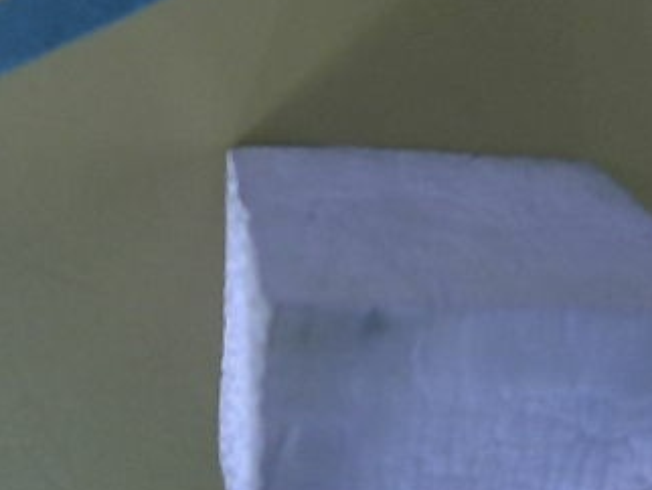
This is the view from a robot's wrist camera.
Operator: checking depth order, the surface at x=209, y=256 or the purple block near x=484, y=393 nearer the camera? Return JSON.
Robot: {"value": "purple block near x=484, y=393"}
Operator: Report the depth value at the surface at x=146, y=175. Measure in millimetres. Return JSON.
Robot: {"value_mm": 155}
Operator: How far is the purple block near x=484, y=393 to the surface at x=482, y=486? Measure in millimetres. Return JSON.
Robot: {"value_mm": 13}
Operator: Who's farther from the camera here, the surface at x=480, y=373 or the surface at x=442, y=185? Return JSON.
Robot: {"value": "surface at x=442, y=185"}
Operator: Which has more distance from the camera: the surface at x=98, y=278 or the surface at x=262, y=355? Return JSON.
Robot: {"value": "surface at x=98, y=278"}
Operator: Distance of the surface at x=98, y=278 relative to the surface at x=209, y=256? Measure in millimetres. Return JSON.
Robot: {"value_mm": 19}
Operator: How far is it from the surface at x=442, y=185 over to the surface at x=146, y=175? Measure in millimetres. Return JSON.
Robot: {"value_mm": 49}
